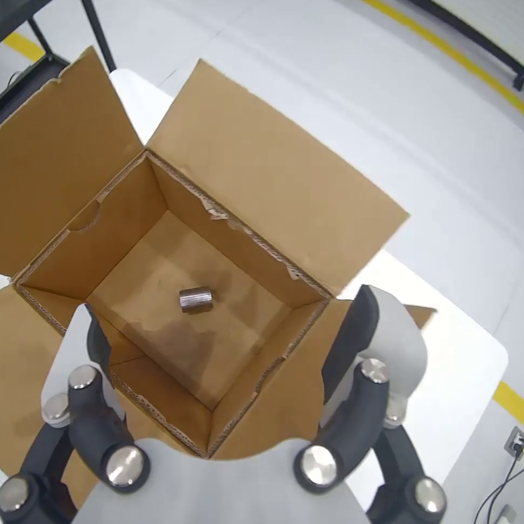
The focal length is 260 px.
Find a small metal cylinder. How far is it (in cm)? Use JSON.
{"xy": [196, 301], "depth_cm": 41.9}
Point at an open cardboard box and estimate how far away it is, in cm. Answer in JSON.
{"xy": [275, 171], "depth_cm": 29.4}
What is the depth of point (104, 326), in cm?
39.6
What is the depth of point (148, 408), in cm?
26.8
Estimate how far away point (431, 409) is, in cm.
43.5
